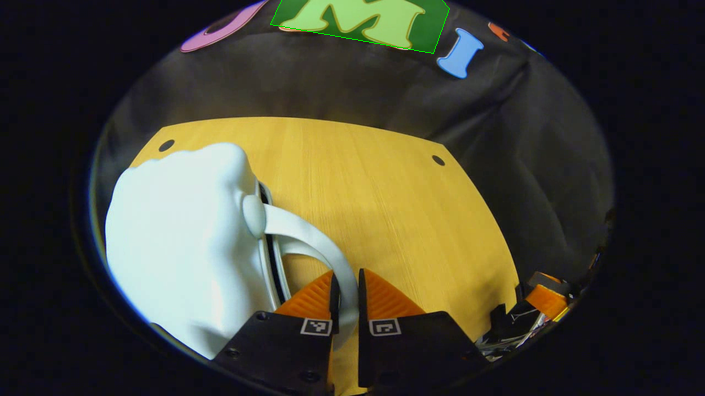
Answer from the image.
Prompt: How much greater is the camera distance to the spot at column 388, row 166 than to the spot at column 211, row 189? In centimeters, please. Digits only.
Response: 32.5

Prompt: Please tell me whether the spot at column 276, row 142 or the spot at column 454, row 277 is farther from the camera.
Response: spot at column 276, row 142

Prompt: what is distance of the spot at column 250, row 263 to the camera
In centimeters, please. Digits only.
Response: 12.1

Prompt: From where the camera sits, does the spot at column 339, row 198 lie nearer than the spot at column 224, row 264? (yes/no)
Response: No

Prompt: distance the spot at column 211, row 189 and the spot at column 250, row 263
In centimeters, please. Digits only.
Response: 7.7

